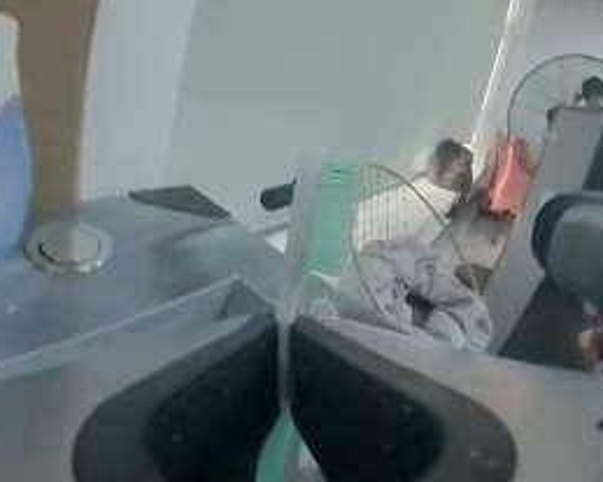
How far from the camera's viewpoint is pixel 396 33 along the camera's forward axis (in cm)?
104.0

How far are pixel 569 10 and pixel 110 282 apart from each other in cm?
484.6

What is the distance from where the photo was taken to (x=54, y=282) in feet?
0.539

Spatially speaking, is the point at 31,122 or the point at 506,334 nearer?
the point at 31,122

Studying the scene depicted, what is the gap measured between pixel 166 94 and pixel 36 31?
12.5 centimetres

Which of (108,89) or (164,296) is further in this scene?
(108,89)

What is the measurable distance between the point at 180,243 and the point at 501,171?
3486 mm

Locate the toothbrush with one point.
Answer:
(322,213)

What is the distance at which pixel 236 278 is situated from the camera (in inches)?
8.70

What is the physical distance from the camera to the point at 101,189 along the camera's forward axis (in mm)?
265

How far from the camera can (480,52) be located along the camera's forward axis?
7.128 feet

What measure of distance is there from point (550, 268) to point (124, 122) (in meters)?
0.288

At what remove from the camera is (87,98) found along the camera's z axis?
0.216m

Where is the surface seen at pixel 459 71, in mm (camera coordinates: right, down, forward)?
(1009, -1011, 1908)

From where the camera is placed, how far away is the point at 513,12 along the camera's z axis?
2.687 metres

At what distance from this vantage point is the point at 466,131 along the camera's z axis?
291.5 centimetres

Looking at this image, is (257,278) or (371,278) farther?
(371,278)

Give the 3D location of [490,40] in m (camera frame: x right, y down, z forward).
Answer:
(1.550, -1.516, 2.314)
